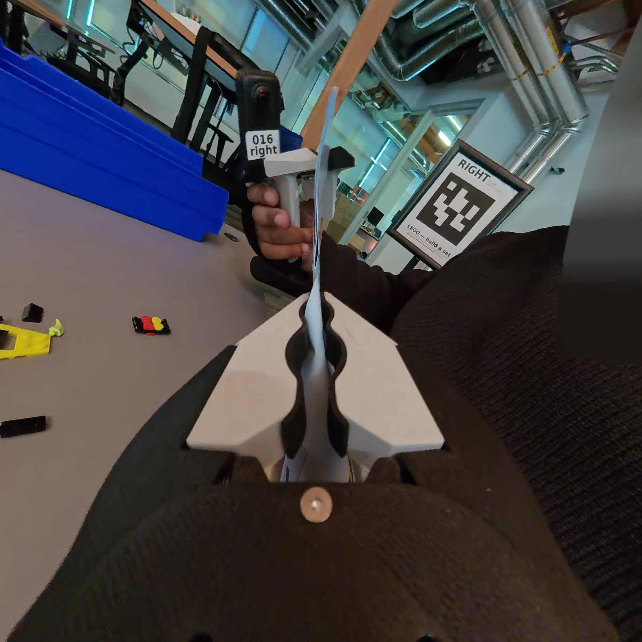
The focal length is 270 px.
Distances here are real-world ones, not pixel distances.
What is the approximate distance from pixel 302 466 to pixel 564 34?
12.198ft

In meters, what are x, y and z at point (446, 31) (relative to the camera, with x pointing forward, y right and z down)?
(2.686, 1.255, -2.883)

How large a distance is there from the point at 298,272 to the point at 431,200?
65.3cm

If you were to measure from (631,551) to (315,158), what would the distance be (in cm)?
29.4

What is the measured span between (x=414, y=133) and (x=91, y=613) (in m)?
4.483

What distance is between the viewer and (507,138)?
2.692 meters

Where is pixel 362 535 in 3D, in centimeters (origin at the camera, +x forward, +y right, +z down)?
(4.6, 0.7, 3.7)

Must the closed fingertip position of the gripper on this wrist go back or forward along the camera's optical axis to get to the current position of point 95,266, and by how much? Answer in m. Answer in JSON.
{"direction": "forward", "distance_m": 0.123}

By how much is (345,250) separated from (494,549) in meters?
0.404

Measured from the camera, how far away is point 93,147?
1.069 feet

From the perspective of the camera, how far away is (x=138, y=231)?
1.251ft

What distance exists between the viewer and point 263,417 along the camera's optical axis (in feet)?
0.232

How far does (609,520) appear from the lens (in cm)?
14.7

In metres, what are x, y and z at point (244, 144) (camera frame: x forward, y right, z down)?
(0.302, -0.086, -0.197)

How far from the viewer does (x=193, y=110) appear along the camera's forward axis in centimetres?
134.8

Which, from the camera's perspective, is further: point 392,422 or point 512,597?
point 392,422

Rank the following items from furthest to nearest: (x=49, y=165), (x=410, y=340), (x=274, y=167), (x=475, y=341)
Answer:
(x=49, y=165), (x=410, y=340), (x=475, y=341), (x=274, y=167)

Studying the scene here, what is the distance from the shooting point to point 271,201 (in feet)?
0.867

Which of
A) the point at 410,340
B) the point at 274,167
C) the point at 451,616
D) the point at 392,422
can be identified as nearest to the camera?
the point at 451,616

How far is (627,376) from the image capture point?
176 mm

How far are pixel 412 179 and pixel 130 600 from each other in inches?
199.47

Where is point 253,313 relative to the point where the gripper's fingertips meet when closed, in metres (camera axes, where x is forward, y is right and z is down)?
(0.233, -0.096, 0.004)

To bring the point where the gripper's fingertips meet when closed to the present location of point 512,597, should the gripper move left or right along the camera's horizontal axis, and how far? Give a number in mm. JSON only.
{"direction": "right", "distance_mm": 28}

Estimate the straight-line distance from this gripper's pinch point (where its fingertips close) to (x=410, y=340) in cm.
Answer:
18.1

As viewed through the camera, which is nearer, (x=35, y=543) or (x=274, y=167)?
(x=35, y=543)

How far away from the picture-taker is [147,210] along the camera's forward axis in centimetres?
39.8
